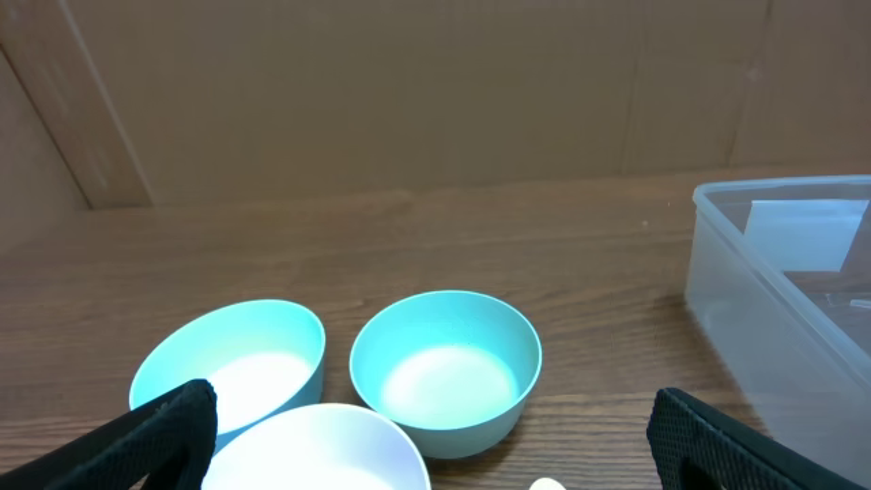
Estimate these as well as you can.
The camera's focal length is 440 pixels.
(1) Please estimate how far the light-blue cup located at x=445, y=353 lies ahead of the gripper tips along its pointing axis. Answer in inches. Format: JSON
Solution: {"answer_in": 7.6}
